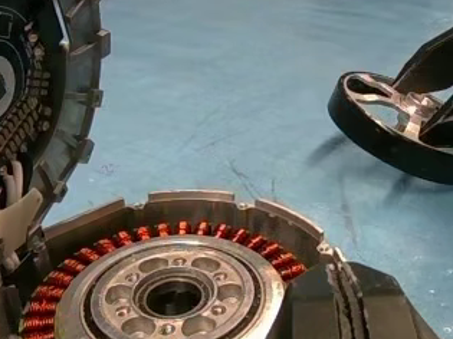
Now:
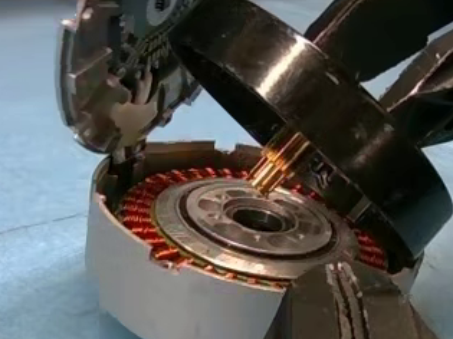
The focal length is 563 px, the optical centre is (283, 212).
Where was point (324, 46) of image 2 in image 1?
moved
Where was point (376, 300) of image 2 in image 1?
on the gripper
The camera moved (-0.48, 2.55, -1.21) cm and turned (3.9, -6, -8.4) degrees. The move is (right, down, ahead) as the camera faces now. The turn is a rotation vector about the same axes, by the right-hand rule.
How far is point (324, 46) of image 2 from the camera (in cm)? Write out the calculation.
Match in image 1: it moved, so can't triangulate
Depth ≈ 15.3 cm
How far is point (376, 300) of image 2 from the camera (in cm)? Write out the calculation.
Match in image 1: it moves with the camera, so can't triangulate
Depth ≈ 8.2 cm
